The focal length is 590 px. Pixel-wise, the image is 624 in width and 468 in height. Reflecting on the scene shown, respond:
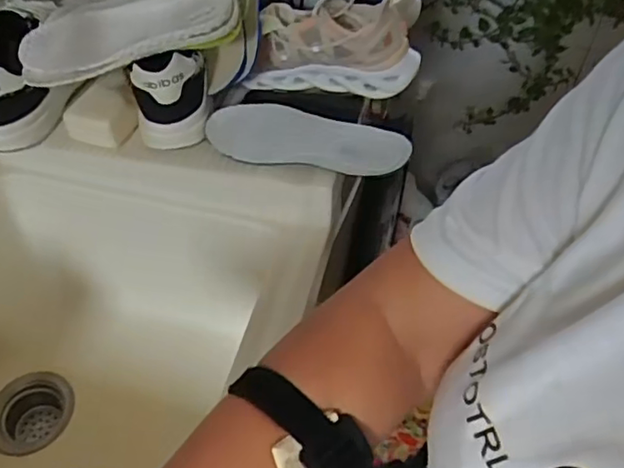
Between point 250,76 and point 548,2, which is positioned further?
point 548,2

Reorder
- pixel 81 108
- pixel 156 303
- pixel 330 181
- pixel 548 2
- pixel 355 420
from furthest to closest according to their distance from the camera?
1. pixel 548 2
2. pixel 156 303
3. pixel 81 108
4. pixel 330 181
5. pixel 355 420

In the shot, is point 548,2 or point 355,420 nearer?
point 355,420

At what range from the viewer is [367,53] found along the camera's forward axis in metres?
0.682

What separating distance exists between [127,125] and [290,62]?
0.214 m

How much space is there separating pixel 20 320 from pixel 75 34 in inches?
14.16

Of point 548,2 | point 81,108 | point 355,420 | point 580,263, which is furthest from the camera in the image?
point 548,2

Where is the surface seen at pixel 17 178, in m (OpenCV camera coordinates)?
(-0.375, -0.070, 0.728)

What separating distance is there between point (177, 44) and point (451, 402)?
0.466m

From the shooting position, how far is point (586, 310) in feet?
0.791

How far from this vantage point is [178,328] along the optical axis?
805 mm

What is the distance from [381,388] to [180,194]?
425mm

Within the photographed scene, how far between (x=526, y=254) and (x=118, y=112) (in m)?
0.574

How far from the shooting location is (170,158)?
668 millimetres

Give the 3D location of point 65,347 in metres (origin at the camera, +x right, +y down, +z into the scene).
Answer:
(-0.323, 0.149, 0.760)

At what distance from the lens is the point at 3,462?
728 millimetres

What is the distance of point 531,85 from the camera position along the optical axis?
1563mm

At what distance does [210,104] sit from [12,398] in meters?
0.468

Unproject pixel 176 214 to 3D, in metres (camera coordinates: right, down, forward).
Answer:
(-0.164, -0.024, 0.703)

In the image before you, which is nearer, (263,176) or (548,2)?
(263,176)

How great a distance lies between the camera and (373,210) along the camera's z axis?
5.472 feet

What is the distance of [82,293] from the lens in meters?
0.763

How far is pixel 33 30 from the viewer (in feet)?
2.085
